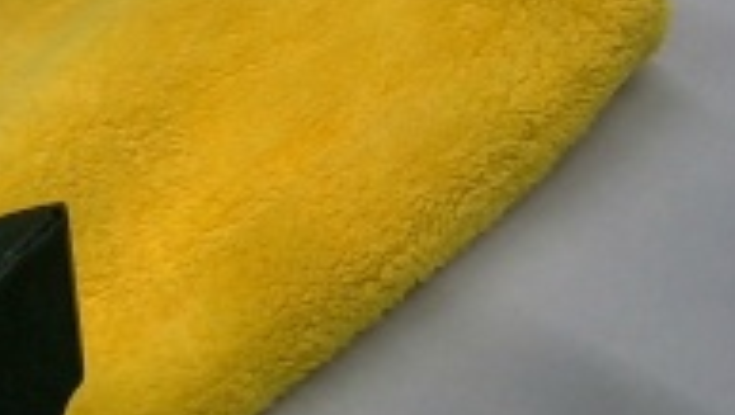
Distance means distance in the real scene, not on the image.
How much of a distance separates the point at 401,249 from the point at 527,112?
3.3cm

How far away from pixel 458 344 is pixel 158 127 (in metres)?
0.071

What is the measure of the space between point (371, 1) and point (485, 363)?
0.251ft

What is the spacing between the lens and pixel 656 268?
0.145 metres

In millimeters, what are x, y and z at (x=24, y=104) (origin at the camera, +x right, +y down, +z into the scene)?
(-68, -20, 161)

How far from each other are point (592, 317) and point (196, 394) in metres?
0.067

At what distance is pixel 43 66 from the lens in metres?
0.170

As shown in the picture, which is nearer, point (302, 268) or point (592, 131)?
point (302, 268)

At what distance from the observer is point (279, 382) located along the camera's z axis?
0.139m

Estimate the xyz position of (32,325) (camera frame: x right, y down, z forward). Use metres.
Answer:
(-0.034, 0.012, 0.083)

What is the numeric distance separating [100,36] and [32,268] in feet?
0.332

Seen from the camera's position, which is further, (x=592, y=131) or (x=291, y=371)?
(x=592, y=131)

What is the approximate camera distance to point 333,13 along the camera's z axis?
169mm

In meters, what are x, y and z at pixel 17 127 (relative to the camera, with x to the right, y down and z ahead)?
(-0.068, -0.015, 0.158)

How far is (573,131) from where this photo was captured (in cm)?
15.0

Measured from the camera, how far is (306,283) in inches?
5.53

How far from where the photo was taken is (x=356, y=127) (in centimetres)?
15.4

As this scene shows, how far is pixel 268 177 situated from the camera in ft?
0.497

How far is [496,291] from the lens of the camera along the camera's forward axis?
147 mm

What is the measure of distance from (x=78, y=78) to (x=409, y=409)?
0.303 feet
